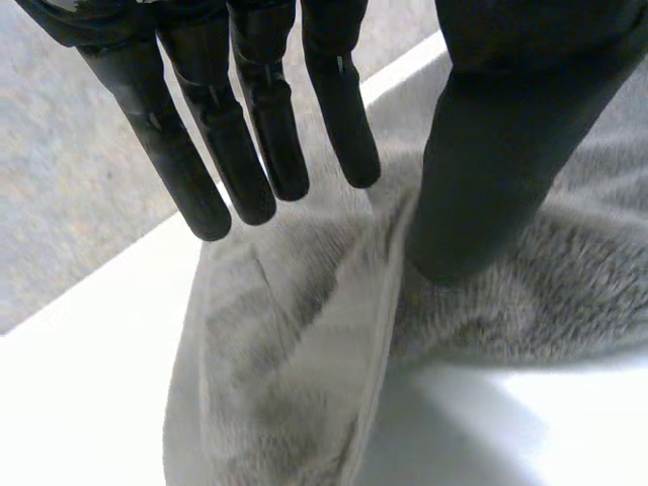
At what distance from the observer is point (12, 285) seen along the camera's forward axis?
54.3 cm

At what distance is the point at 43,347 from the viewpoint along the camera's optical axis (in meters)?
0.464

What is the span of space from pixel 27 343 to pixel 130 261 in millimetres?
152

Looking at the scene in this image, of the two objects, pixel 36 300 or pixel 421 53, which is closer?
pixel 36 300

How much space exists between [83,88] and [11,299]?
306mm

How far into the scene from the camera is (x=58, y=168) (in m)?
0.534

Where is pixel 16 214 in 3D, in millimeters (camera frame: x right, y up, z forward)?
(-411, 43, 525)

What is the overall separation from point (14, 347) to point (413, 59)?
74.6cm

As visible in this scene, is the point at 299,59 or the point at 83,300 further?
the point at 299,59

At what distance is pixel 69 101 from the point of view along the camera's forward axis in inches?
20.56

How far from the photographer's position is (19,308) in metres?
0.552

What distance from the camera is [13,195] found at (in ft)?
1.704

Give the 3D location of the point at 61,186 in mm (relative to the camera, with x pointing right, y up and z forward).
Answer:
(-362, 82, 541)

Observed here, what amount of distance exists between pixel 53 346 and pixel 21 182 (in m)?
0.227

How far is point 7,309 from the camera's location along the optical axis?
546 mm

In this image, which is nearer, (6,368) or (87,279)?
(6,368)

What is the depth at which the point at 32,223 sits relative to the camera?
1.758ft
